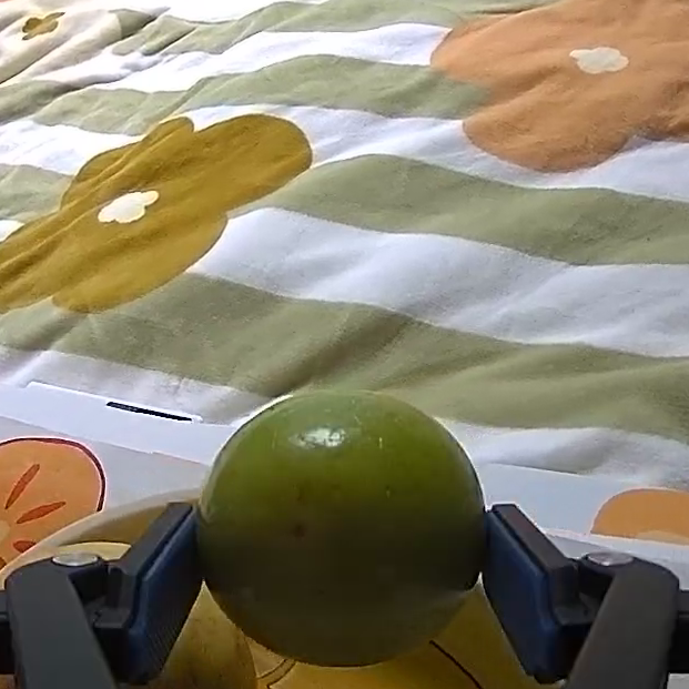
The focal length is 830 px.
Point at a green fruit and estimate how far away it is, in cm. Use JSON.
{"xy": [340, 524], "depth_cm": 11.9}
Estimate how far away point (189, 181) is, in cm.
67.9
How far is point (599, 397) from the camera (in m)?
0.451
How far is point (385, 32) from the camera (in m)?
0.753
